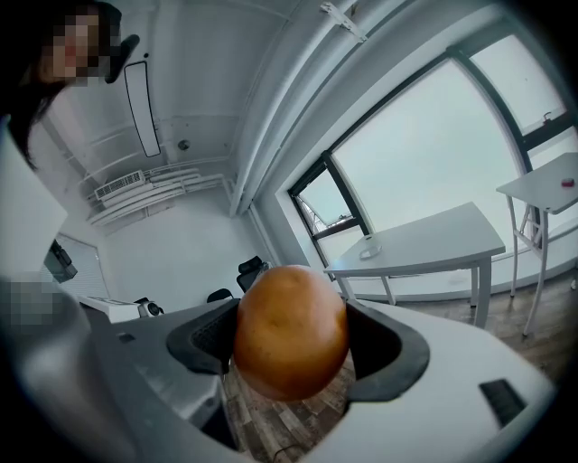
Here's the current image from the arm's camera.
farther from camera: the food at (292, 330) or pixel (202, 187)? The farther one is pixel (202, 187).
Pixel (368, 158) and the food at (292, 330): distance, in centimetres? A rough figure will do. I get 157 cm.
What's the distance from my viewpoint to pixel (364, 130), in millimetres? Estimated at 1052 mm.
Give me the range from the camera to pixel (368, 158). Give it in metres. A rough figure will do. That's 1.16 m.
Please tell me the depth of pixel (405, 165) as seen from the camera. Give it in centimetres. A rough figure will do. Roughly 92 cm from the viewpoint.
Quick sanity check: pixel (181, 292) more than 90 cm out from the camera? Yep
